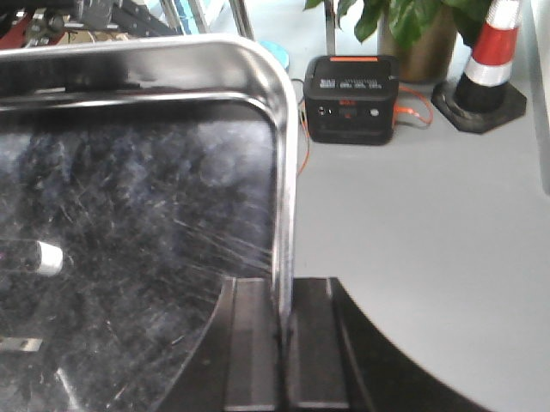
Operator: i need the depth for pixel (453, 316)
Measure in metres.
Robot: Roughly 1.165 meters.
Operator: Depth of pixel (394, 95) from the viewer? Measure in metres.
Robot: Roughly 1.359 meters.
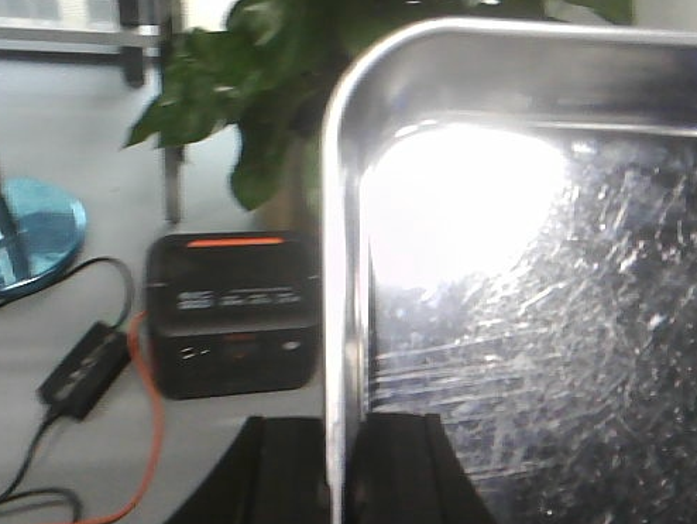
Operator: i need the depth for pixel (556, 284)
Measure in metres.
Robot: Roughly 0.195 meters.
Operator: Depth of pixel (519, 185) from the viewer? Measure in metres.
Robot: Roughly 0.202 meters.
